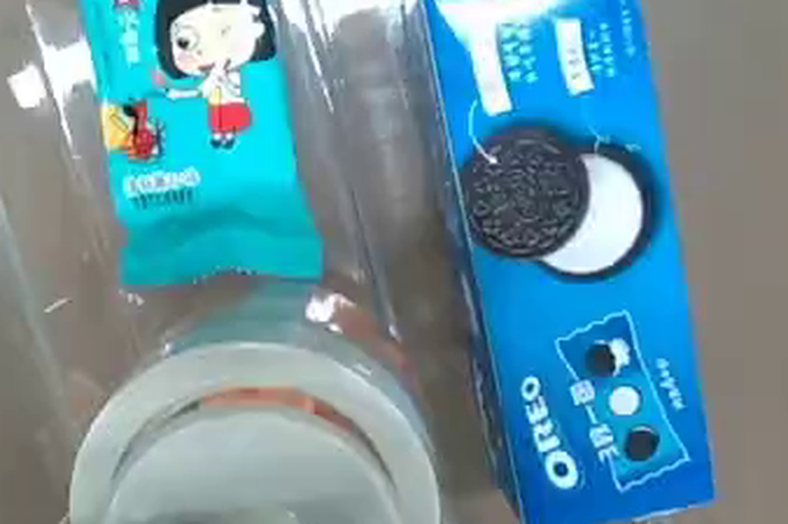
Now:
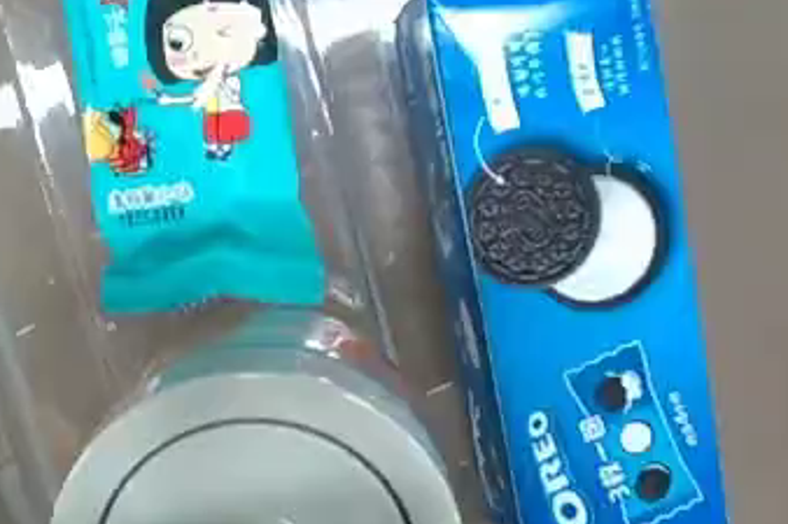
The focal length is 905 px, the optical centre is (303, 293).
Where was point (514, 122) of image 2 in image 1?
[506, 105]
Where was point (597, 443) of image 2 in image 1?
[588, 406]
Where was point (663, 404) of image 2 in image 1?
[650, 369]
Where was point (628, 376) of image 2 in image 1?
[616, 343]
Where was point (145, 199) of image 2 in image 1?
[157, 184]
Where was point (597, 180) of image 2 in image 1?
[586, 159]
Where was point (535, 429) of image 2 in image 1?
[528, 393]
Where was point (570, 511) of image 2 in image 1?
[561, 469]
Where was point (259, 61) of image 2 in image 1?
[259, 57]
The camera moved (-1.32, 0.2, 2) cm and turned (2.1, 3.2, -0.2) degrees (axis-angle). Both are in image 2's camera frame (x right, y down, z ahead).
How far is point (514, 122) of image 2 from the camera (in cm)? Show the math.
Same point in image 1: (506, 105)
Lens distortion: small
Corrected for the turn = (506, 105) rotated by (-2.1, -3.2, 0.2) degrees = (453, 142)
Disparity in x = 453 - 514 = -61 px
Pixels from centre = 453 - 303 = 150 px
Depth = (focal length · move right - pixels from centre · move ahead) / disparity = (905 · (-1.32) - 150 · 2) / (-61) = (-1194.6 - 300) / (-61) = -1494.6 / (-61) = 24.5 cm
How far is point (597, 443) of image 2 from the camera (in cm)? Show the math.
Same point in image 1: (588, 406)
Lens distortion: small
Corrected for the turn = (588, 406) rotated by (-2.1, -3.2, 0.2) degrees = (534, 439)
Disparity in x = 534 - 597 = -63 px
Pixels from centre = 534 - 303 = 231 px
Depth = (focal length · move right - pixels from centre · move ahead) / disparity = (905 · (-1.32) - 231 · 2) / (-63) = (-1194.6 - 462) / (-63) = -1656.6 / (-63) = 26.3 cm
